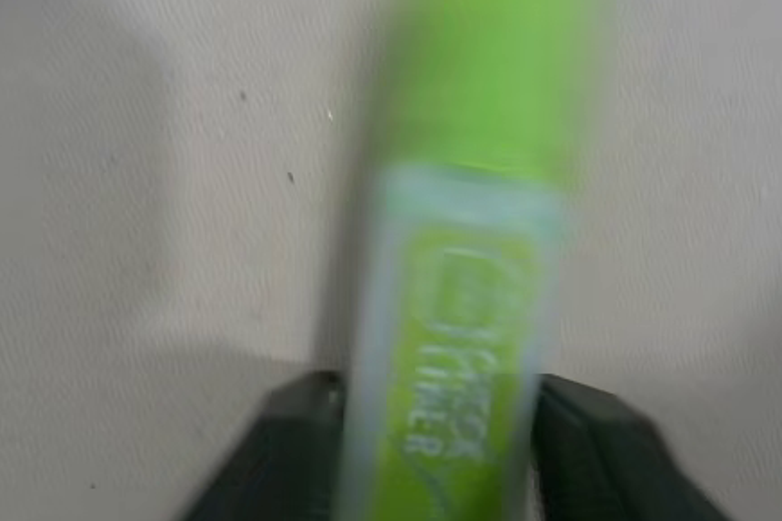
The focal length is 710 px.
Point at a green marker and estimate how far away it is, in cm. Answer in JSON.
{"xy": [497, 70], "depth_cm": 8.4}
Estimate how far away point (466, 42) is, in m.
0.08
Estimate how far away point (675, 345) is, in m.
0.11
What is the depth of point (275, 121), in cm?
10.5
